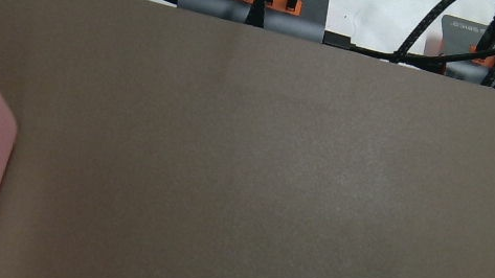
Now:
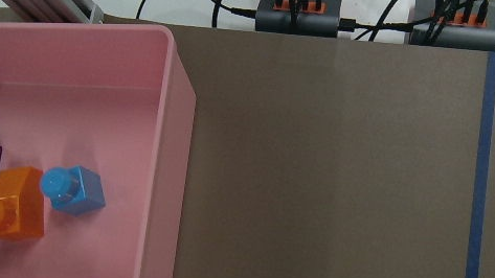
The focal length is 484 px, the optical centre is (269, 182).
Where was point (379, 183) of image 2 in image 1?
out of view
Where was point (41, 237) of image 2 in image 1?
out of view
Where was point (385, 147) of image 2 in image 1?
out of view
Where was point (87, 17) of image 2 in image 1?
out of view
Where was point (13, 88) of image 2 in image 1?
out of view
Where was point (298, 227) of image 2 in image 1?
out of view
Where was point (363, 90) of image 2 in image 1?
[402, 165]
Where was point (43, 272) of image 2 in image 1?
out of view
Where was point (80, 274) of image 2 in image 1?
out of view
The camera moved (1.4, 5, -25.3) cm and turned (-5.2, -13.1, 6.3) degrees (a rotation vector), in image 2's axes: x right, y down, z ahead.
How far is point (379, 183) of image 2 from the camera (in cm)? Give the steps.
Same point in image 1: out of view, so can't triangulate
Estimated depth ≈ 42.1 cm
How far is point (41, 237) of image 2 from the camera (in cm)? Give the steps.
Same point in image 1: out of view, so can't triangulate
Estimated depth ≈ 44.3 cm
